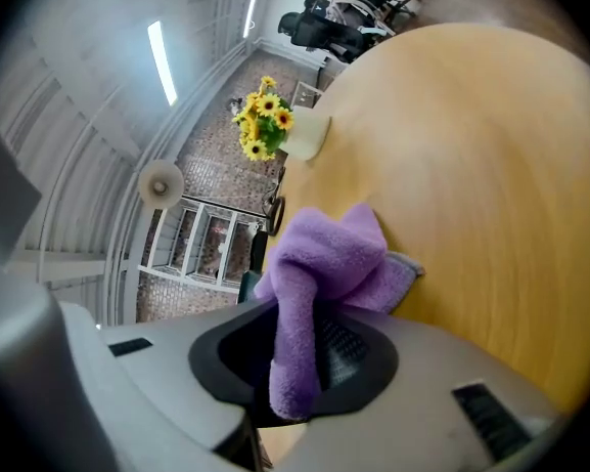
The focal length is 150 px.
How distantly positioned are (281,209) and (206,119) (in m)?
3.307

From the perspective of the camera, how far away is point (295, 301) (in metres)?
0.094

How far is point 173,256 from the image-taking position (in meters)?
1.997

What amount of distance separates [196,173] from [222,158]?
518 mm

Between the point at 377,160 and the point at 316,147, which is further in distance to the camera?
the point at 316,147

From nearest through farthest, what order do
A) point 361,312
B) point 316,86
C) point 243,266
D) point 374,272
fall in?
point 361,312, point 374,272, point 243,266, point 316,86

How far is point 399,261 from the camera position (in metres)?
0.105

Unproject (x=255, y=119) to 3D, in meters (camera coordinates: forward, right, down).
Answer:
(0.226, -0.072, -0.206)

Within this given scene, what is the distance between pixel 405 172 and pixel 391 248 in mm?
61

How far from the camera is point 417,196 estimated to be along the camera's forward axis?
0.089m

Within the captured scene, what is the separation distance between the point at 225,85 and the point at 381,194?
14.559 ft

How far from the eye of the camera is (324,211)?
0.218 metres

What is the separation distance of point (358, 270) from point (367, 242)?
0.069ft

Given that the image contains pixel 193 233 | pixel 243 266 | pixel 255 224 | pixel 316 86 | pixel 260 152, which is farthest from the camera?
pixel 316 86

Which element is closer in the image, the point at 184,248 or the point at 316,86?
the point at 184,248

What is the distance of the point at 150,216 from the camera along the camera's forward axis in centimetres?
190.8

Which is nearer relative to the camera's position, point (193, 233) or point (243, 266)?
point (193, 233)

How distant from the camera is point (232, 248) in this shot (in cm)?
232.0

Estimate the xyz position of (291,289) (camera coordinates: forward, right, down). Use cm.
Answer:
(9.7, -0.2, 3.4)

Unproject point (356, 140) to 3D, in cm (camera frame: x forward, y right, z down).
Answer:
(16.8, 7.9, -12.1)

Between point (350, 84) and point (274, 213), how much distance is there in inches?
18.00

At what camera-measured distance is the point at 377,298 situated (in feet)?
0.349

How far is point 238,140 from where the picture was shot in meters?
2.472
